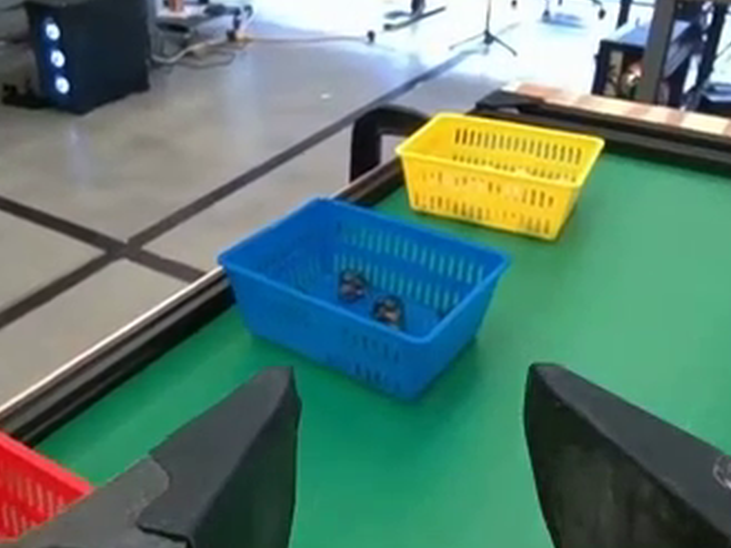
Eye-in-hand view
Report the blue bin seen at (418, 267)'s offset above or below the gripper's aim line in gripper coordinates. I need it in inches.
You'd move 4.5 inches down.
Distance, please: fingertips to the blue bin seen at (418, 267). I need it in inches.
I estimate 16.1 inches.
